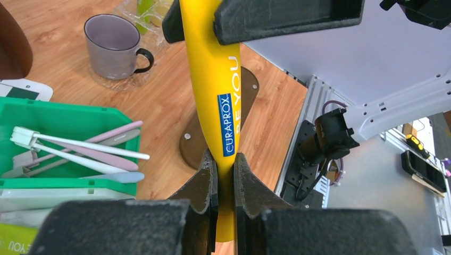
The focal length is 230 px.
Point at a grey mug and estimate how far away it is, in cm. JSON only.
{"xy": [111, 34], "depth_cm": 43.8}
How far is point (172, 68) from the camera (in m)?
0.53
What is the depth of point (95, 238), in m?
0.03
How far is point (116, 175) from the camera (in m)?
0.32
